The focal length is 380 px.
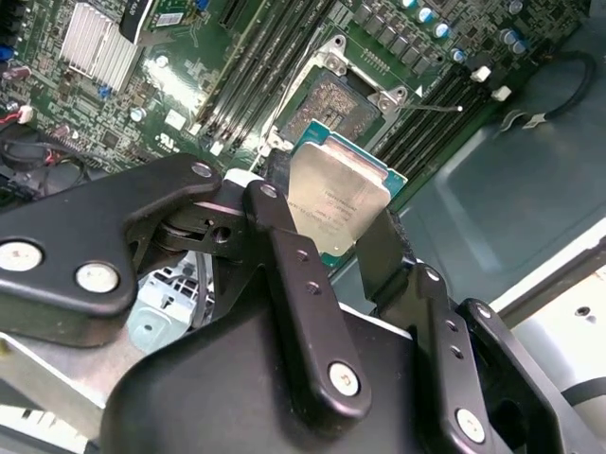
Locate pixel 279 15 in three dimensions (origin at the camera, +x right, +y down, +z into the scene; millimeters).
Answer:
(-14, -136, 243)

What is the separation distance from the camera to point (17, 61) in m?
0.269

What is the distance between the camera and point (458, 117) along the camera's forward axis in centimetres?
26.9

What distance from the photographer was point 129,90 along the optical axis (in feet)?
0.903

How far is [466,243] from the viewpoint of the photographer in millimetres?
221

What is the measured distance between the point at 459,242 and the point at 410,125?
0.097 m

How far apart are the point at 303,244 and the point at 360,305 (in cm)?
20.9

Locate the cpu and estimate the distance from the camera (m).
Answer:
[338, 200], 0.149 m

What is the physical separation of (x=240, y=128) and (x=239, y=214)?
19.4 centimetres

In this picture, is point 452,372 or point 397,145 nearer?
point 452,372

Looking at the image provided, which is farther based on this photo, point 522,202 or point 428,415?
point 522,202

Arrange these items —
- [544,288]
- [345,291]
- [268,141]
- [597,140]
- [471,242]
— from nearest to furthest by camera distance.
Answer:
[544,288], [597,140], [471,242], [268,141], [345,291]

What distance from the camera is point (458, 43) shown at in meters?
0.246

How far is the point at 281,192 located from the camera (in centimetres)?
11.3

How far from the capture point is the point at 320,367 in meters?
0.060

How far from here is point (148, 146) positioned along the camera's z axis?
297 millimetres

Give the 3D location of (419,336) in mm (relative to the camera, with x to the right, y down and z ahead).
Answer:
(29, 27, 91)

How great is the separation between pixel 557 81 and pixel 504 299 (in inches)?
6.01
